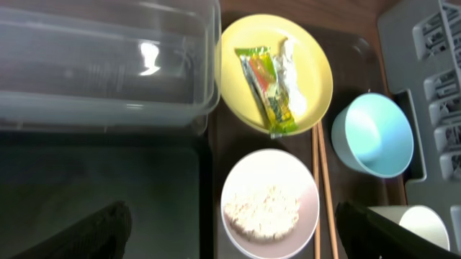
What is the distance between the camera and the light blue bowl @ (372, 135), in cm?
37.3 cm or so.

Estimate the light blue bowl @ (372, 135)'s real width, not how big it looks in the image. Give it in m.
Approximately 0.118 m.

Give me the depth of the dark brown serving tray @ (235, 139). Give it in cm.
Its depth is about 31.4 cm.

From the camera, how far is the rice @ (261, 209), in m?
Somewhere near 0.291 m.

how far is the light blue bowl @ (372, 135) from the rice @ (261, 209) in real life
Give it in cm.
The distance is about 22.4 cm.

